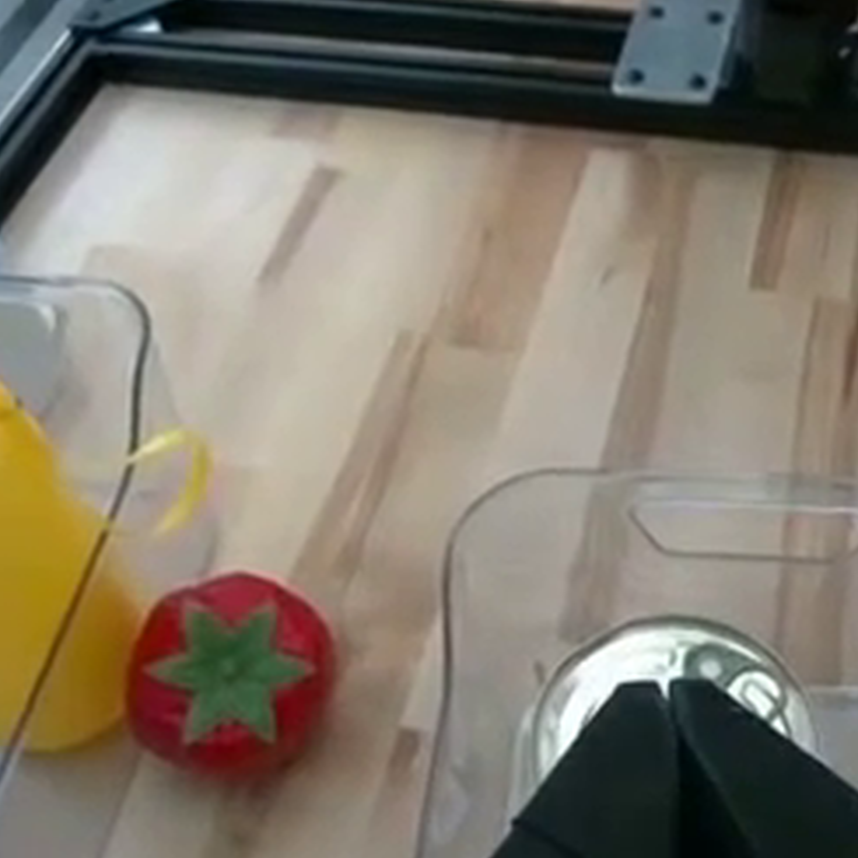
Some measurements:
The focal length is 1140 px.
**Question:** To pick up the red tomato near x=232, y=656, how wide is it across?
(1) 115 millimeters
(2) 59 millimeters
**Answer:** 2

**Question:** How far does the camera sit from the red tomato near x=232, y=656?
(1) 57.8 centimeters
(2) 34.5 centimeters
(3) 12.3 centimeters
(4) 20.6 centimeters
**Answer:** 2

